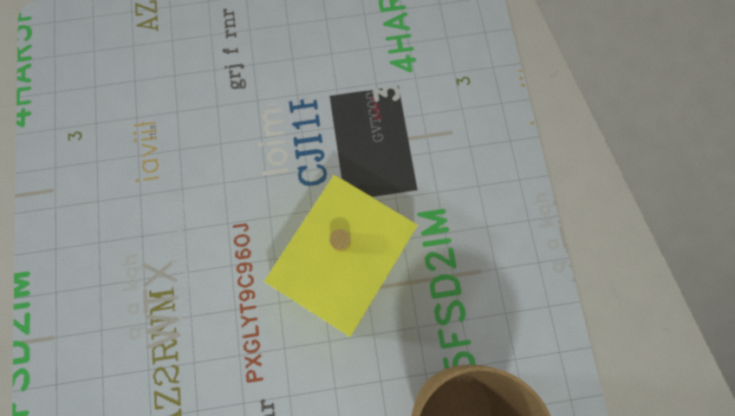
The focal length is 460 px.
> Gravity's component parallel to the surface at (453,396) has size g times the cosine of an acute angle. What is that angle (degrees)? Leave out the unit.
90
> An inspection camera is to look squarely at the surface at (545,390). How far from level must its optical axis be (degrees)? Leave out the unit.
90
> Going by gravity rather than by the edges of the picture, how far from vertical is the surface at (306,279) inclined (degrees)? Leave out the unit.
90
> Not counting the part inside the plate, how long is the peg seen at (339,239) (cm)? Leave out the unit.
1.2
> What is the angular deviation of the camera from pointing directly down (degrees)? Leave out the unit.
12
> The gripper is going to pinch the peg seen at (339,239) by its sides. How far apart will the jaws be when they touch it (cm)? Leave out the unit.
1.5
